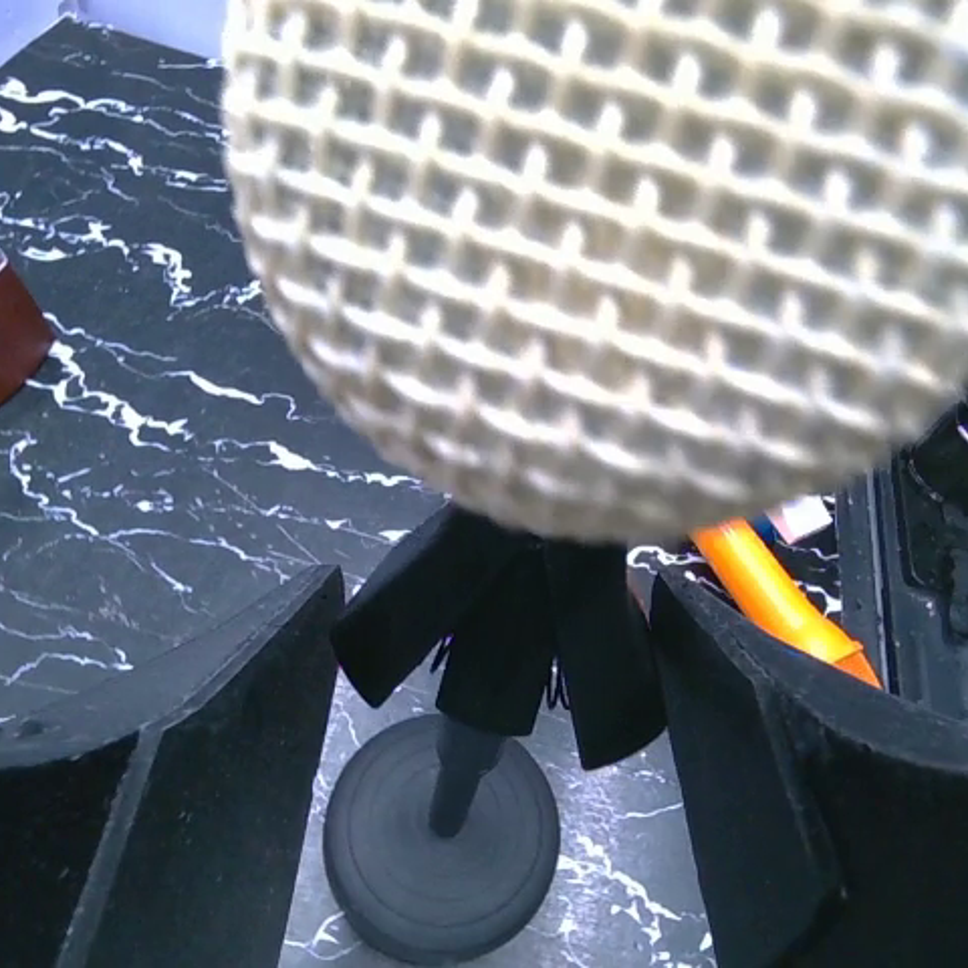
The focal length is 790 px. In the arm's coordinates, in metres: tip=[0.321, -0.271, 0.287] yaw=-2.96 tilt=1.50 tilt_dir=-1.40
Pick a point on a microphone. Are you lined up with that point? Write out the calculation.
Microphone: pixel (634, 271)
Spot straight below the gripper: (495, 586)
Gap right in the picture ≈ -0.005 m (measured in the arm's xy plane; from this camera angle, the point appears right of the landing spot)
Gap up in the picture ≈ -0.020 m (measured in the arm's xy plane; from this camera angle, the point appears above the landing spot)
Picture right, in the arm's axes = (cos(yaw), sin(yaw)) = (cos(-2.96), sin(-2.96)) = (-0.984, -0.181)
Picture up, in the arm's axes = (-sin(yaw), cos(yaw)) = (0.181, -0.984)
Move = gap right * picture right + gap up * picture up = -0.005 * (-0.984, -0.181) + (-0.020) * (0.181, -0.984) = (0.001, 0.021) m
New position = tip + move = (0.321, -0.271) + (0.001, 0.021) = (0.322, -0.250) m
Length of the move = sqrt(0.001^2 + 0.021^2) = 0.021 m
Lined up (within 0.02 m)? 0.021 >= 0.02, so no
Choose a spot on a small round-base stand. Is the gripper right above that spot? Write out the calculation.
Small round-base stand: pixel (476, 856)
Spot straight below the gripper: (495, 586)
Gap right in the picture ≈ 0.041 m (measured in the arm's xy plane; from this camera angle, the point appears left of the landing spot)
Gap up in the picture ≈ 0.005 m (measured in the arm's xy plane; from this camera angle, the point appears below the landing spot)
Picture right, in the arm's axes = (cos(yaw), sin(yaw)) = (cos(-2.96), sin(-2.96)) = (-0.984, -0.181)
Picture up, in the arm's axes = (-sin(yaw), cos(yaw)) = (0.181, -0.984)
Move = gap right * picture right + gap up * picture up = 0.041 * (-0.984, -0.181) + 0.005 * (0.181, -0.984) = (-0.039, -0.012) m
New position = tip + move = (0.321, -0.271) + (-0.039, -0.012) = (0.282, -0.283) m
Length of the move = sqrt((-0.039)^2 + (-0.012)^2) = 0.041 m
Lined up (within 0.02 m)? 0.041 >= 0.02, so no
